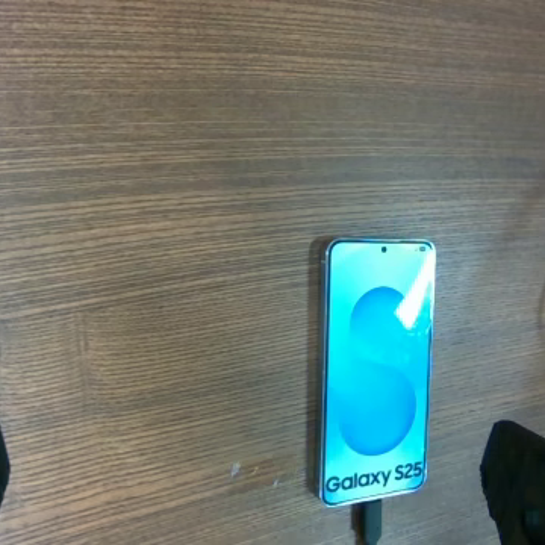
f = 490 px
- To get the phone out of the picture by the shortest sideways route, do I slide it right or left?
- Right.
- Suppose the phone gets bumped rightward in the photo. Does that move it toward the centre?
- No.
